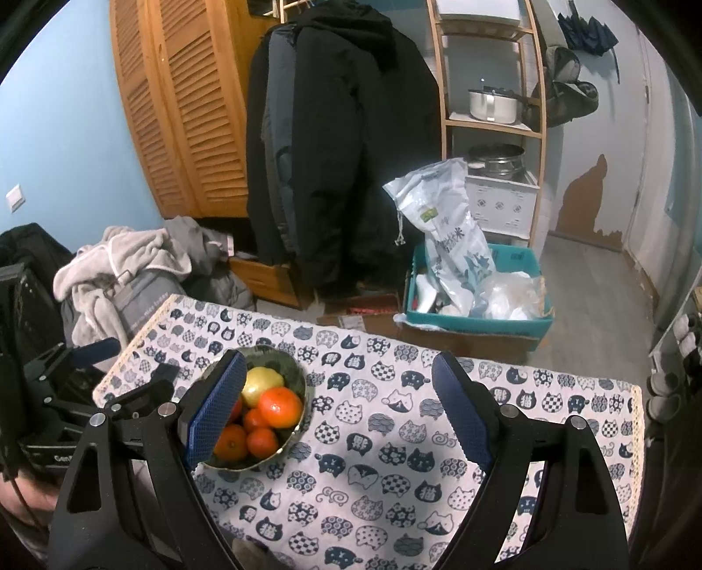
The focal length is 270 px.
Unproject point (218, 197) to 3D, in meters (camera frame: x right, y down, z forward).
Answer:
(-0.433, -0.310, 0.865)

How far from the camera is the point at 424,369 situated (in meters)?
0.419

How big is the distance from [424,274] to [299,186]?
37.7 centimetres

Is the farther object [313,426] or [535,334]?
[535,334]

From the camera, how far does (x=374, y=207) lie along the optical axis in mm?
638

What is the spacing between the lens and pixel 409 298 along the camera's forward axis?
1.900 feet

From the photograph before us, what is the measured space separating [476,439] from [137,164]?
1453 millimetres

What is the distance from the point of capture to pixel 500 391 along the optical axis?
1.177ft

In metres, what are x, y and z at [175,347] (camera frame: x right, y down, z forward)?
(-0.394, 0.152, 0.554)

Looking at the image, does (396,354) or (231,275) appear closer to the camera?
(396,354)

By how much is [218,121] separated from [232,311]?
57.2 cm

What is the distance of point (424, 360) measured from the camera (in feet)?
1.402

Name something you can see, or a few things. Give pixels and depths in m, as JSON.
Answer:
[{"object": "bowl", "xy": [296, 372], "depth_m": 0.447}]

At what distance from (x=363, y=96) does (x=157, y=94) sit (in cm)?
77.5

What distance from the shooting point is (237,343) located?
544 mm

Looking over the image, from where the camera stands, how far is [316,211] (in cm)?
59.8

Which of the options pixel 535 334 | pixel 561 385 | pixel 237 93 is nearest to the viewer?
pixel 561 385

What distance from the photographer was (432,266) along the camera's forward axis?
596 mm
